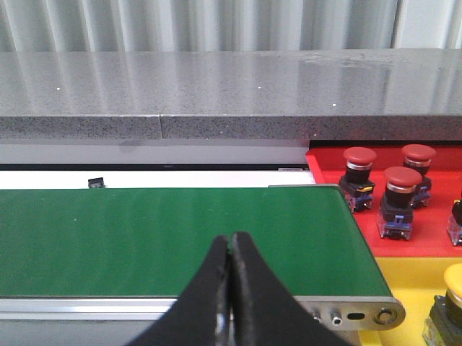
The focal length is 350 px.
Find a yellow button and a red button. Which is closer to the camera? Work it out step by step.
Yellow button: pixel (452, 274), depth ≈ 25.4 cm
Red button: pixel (358, 155), depth ≈ 42.5 cm
Comparison: 25.4 < 42.5
Answer: yellow button
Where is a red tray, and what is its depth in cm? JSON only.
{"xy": [430, 241], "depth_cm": 39.5}
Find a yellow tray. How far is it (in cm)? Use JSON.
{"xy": [414, 277], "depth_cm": 33.7}
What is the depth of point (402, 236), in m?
0.399
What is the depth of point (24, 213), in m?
0.348
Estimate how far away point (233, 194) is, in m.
0.371
